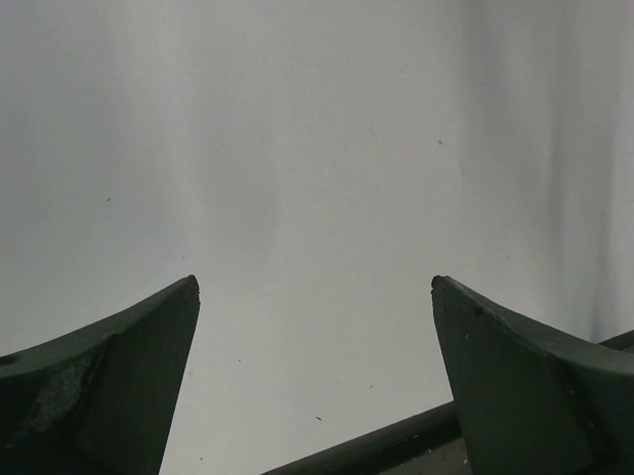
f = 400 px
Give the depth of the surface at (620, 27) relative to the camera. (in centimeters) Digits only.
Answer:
44.0
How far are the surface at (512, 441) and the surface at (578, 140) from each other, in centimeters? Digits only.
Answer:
44.9
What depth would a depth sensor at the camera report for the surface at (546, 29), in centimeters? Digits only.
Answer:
38.7
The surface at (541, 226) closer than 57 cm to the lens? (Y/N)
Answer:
Y
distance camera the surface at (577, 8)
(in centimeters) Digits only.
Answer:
40.4
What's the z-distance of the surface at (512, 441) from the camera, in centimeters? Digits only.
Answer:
8.7
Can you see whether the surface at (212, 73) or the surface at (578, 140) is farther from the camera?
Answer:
surface at (578, 140)
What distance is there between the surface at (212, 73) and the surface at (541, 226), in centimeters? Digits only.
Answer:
36.2
